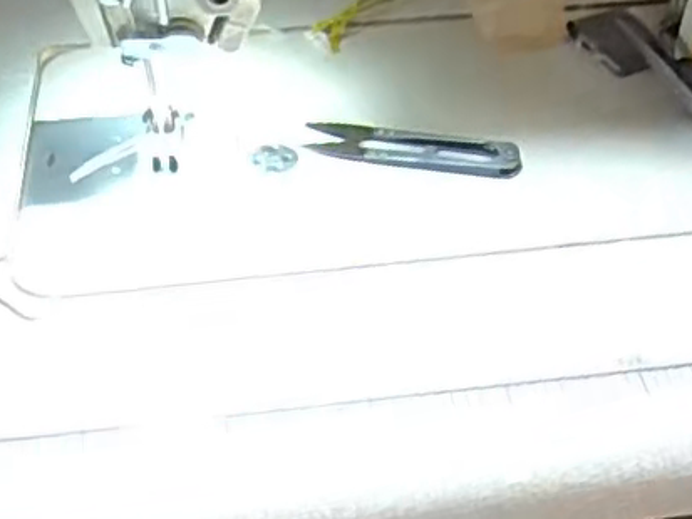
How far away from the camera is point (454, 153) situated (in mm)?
435

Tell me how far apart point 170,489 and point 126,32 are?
17.6 cm

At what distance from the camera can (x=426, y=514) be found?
0.336 metres

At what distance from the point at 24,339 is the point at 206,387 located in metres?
0.072

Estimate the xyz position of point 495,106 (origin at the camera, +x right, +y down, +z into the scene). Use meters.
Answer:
(0.072, -0.074, 0.464)

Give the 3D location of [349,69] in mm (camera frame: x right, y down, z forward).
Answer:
(2, -96, 486)

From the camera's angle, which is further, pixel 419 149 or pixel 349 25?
pixel 349 25

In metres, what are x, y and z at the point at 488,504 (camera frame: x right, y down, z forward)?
(0.050, 0.086, 0.336)

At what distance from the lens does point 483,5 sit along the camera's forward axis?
503 millimetres

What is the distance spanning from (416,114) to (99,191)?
0.152 meters

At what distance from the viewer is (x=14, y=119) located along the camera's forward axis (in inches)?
18.21

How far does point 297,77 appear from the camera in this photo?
1.576 ft

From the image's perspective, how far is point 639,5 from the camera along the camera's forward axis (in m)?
0.511

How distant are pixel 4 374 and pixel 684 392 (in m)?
0.248

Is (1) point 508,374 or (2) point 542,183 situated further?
(2) point 542,183

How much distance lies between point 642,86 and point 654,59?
1.5cm

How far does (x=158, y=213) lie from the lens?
419 millimetres

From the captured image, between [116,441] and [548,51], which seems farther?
[548,51]

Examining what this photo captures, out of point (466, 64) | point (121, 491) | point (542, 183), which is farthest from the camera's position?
point (466, 64)

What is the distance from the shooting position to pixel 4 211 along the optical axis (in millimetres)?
420

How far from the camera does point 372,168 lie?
1.426 ft

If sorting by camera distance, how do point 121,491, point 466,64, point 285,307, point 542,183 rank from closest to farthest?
point 121,491 → point 285,307 → point 542,183 → point 466,64

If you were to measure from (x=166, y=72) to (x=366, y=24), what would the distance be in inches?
4.21
